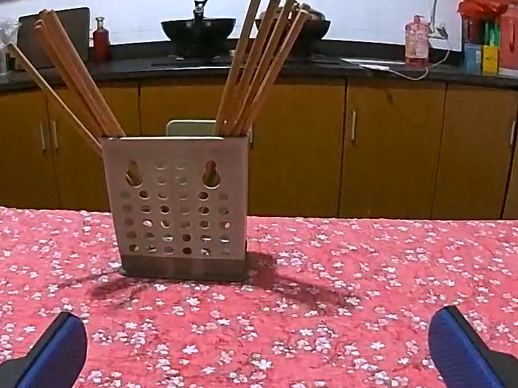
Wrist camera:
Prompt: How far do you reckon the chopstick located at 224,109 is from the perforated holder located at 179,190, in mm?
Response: Somewhere around 86 mm.

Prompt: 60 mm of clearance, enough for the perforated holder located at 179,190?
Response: No

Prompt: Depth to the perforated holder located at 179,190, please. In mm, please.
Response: I'd estimate 368 mm.

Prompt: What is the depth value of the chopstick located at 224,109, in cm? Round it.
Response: Somewhere near 34 cm.

